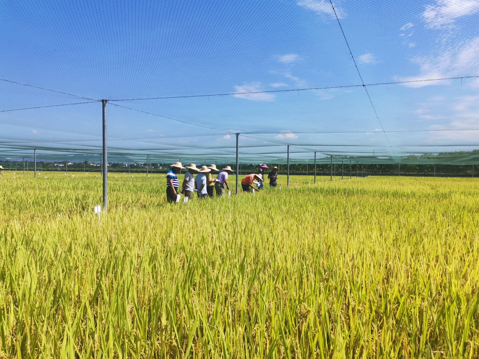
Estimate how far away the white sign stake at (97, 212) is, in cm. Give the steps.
Opposite edges: (98, 204), (98, 221)
Real span: about 19.5 cm
Span in the image = 221 - 204 = 17 px
Focal length: about 290 px
Depth = focal length * real span / span in the image = 290 * 19.5 / 17 = 332.6 cm
